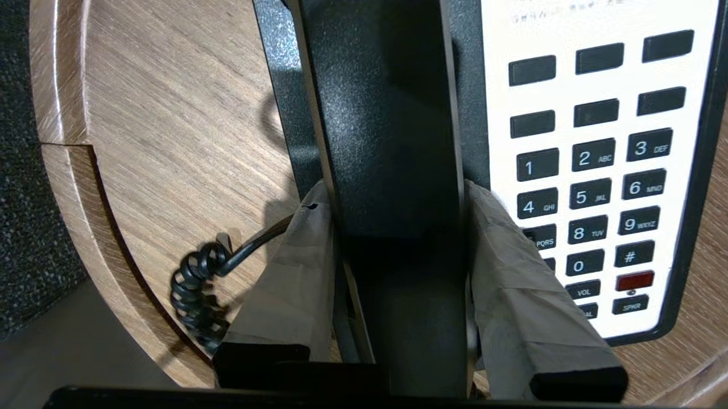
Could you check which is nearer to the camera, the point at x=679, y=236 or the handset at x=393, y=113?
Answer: The handset at x=393, y=113
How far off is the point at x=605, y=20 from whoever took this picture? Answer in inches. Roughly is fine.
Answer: Around 5 inches
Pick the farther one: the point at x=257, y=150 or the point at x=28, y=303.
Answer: The point at x=28, y=303
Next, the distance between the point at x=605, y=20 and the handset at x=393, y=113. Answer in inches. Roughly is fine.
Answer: Around 3 inches
